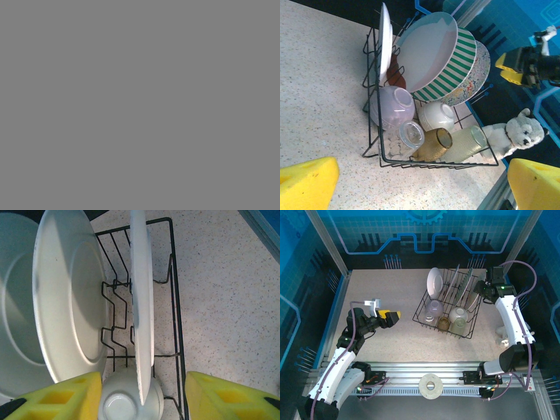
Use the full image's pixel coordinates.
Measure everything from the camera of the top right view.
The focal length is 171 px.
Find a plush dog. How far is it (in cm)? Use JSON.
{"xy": [516, 133], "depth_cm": 56.2}
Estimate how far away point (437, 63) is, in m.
0.405
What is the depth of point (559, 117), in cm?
64.4
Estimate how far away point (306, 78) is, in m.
0.358
